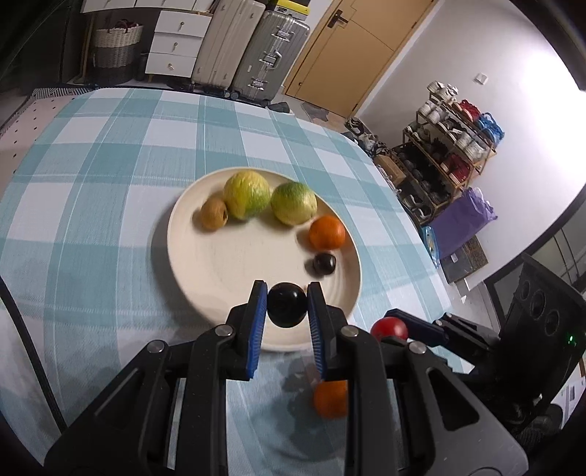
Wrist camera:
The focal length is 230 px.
<question>Range to the spot at <116, 145>?</question>
<answer>About 21.1 cm</answer>
<question>Range to the spot at <294, 316>?</question>
<answer>About 11.3 cm</answer>
<question>Range to the spot at <205, 164>?</question>
<answer>About 26.2 cm</answer>
<question>Range to the spot at <115, 136>?</question>
<answer>About 21.8 cm</answer>
<question>Range to the spot at <172, 190>?</question>
<answer>About 21.8 cm</answer>
<question>Range to the spot at <475, 252>?</question>
<answer>About 119.4 cm</answer>
<question>camera to the spot at <371, 97> distance pls</question>
<answer>About 207.0 cm</answer>
